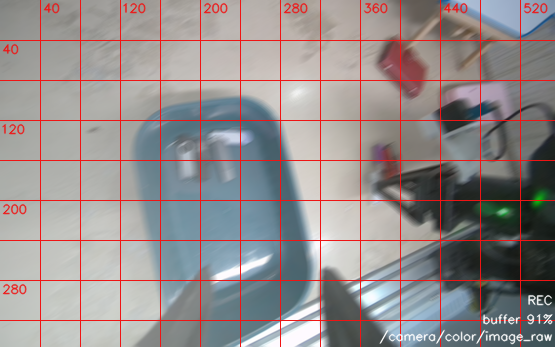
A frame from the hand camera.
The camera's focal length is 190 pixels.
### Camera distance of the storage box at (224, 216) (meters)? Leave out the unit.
0.269

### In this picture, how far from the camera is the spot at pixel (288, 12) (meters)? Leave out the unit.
0.347

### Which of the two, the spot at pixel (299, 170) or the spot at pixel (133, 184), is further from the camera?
spot at pixel (299, 170)

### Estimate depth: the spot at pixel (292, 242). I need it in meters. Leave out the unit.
0.264

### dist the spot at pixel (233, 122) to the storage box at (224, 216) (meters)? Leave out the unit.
0.123

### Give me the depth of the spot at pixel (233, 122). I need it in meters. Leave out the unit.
0.274

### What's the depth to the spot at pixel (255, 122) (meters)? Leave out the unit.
0.269

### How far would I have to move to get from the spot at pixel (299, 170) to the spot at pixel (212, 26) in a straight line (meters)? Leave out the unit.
0.249

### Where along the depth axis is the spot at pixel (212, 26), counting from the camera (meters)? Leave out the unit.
0.300

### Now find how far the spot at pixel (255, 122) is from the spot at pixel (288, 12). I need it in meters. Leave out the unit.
0.223

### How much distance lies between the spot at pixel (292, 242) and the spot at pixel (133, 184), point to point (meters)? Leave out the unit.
0.217

